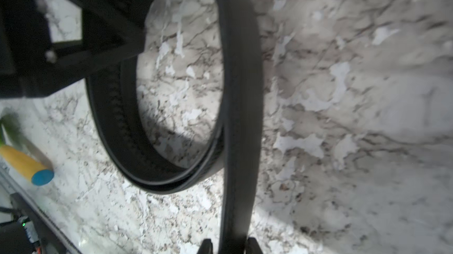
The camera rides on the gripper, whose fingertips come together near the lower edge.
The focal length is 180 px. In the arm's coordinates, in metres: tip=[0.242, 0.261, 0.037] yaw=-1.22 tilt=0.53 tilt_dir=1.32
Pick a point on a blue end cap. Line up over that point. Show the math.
Blue end cap: at (44, 175)
Going straight down, the gripper lands at: (246, 217)
Error right in the image ≈ -0.309 m
Error up in the image ≈ -0.014 m (as if seen from straight overhead; perspective puts the point's pixel above the landing spot)
Image right, in the arm's axes = (cos(yaw), sin(yaw)) = (cos(-1.22), sin(-1.22)) = (0.344, -0.939)
Image up, in the arm's axes = (-sin(yaw), cos(yaw)) = (0.939, 0.344)
Move = error right * image right + error up * image up = -0.309 * (0.344, -0.939) + (-0.014) * (0.939, 0.344) = (-0.119, 0.285) m
New position = tip + move = (0.242, 0.261) + (-0.119, 0.285) = (0.123, 0.546) m
Distance to move = sqrt((-0.119)^2 + 0.285^2) = 0.309 m
Lined up before moving (within 0.02 m)? 0.309 >= 0.02, so no
